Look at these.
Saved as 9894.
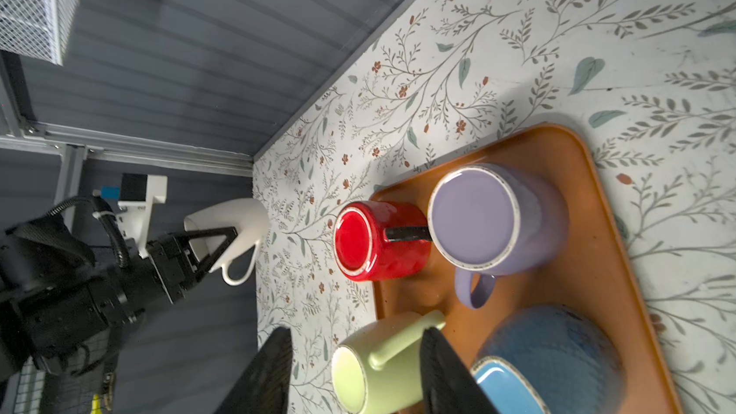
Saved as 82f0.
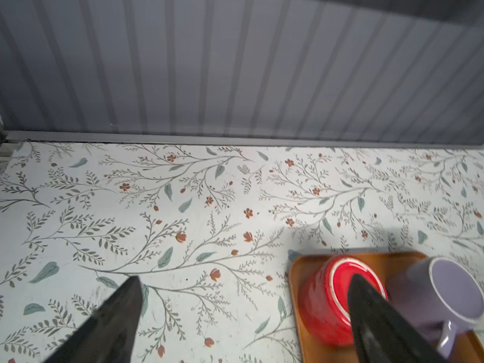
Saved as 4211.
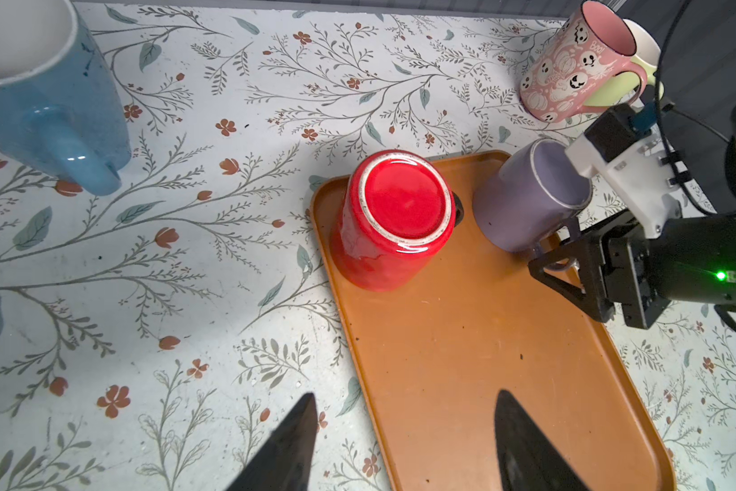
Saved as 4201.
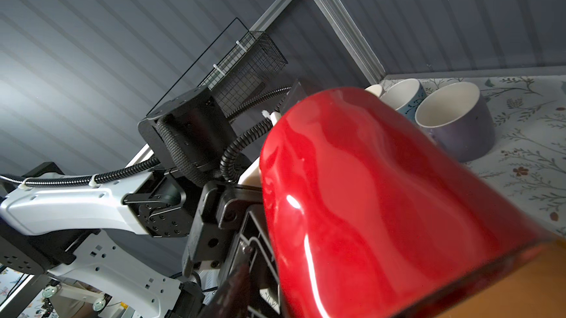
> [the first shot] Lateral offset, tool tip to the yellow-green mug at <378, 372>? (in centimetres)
2.2 right
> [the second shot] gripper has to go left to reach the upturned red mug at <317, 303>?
no
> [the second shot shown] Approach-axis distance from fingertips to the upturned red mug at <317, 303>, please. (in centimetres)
13.4
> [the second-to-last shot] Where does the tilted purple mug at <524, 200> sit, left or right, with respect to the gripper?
right
